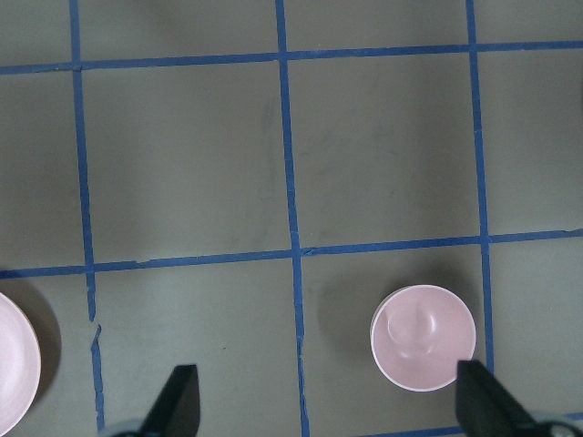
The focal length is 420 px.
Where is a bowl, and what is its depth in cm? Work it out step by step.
Position in the image: (422, 327)
Opposite edges: (423, 285), (423, 391)
Apparent span = 391 - 285 = 106 px
Actual span: about 11.9 cm
Depth = focal length * actual span / apparent span = 420 * 11.9 / 106 = 47.2 cm
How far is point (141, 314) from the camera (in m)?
0.500
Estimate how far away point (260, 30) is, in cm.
50.3
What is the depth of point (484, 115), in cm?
52.2
